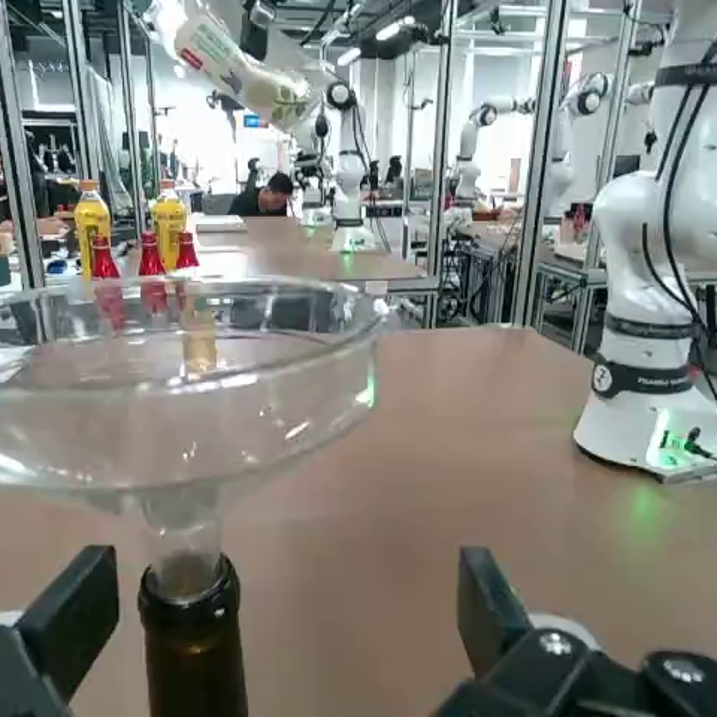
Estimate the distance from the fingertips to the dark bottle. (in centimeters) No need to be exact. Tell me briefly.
About 4 cm straight-line.
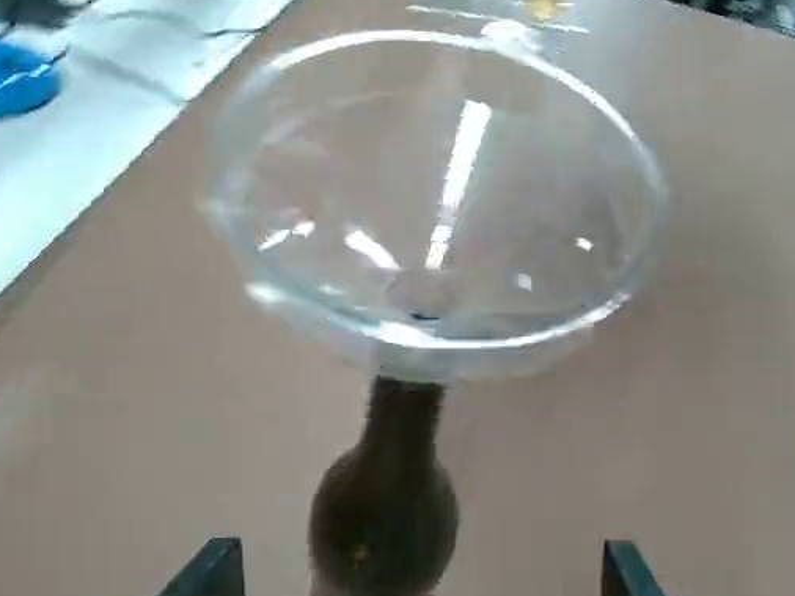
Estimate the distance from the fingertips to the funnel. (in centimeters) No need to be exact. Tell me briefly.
About 11 cm straight-line.
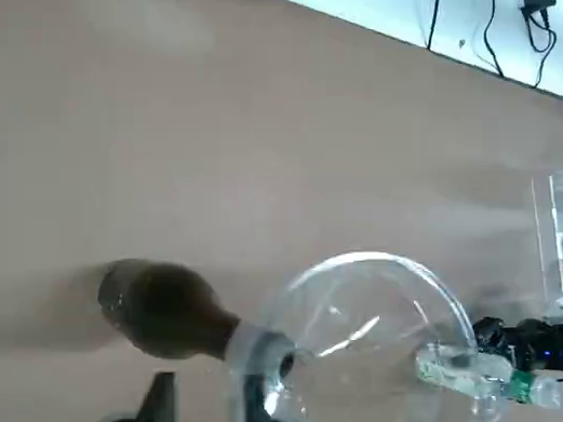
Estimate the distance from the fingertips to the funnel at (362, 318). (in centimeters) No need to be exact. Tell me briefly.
About 15 cm straight-line.
